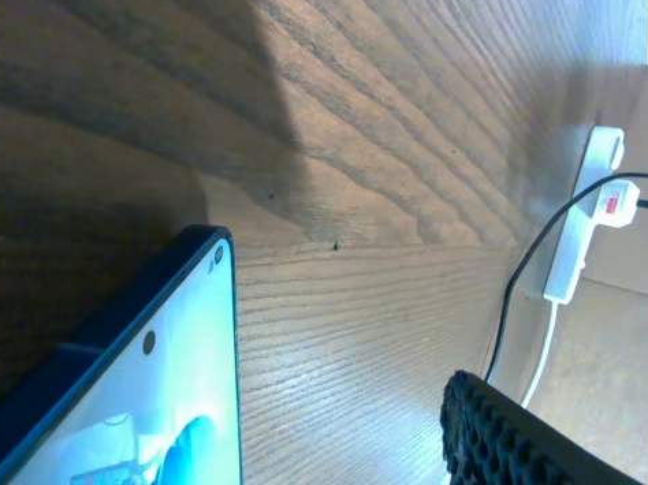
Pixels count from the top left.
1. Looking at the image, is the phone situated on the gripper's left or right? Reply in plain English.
Easy: left.
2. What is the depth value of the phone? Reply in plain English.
Depth: 73 mm.
